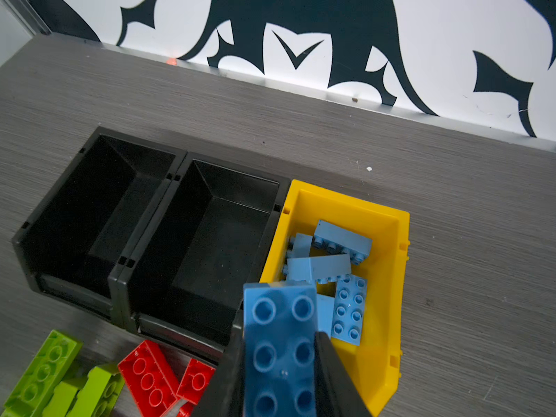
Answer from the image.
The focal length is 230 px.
Give the 3D distance separating the yellow bin at [391, 288] and the light blue brick at [278, 360]. (Unit: cm) No need to be exact. Tell me briefly.
Around 15cm.
Please report the distance between the lens and the yellow bin at [391, 288]. (Unit: cm) No need to be exact. Tell me briefly.
Close to 20cm.
How far is the light blue brick at [278, 360] from where the picture was taken? (Unit: cm) No need to be exact. Tell me briefly.
Roughly 8cm from the viewpoint.
Estimate how far from the lens the spot at [488, 49] is. (Unit: cm) No need to be exact. Tell me briefly.
Depth: 30cm.
